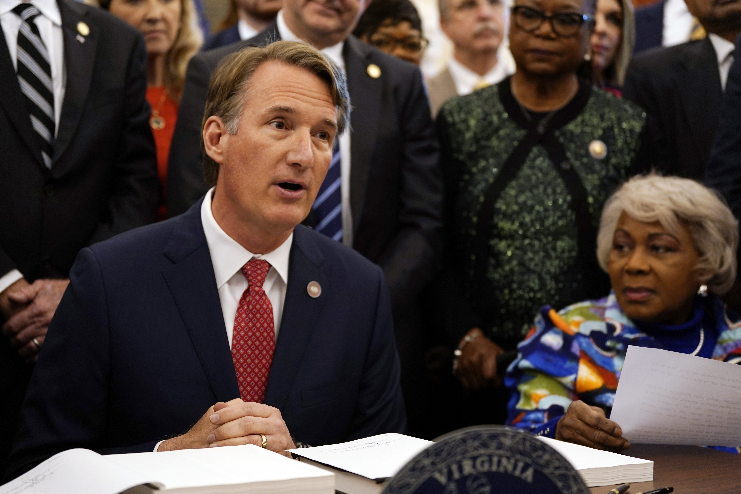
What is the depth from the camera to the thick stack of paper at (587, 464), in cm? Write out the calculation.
Edge pixels: (535, 437), (653, 463)
Actual size across the view: about 25.8 cm
Size in pixels = sqrt((653 - 535)^2 + (463 - 437)^2) = 121 px
Focal length: about 800 px
Distance from the camera = focal length * actual size / size in pixels = 800 * 25.8 / 121 = 170.6 cm
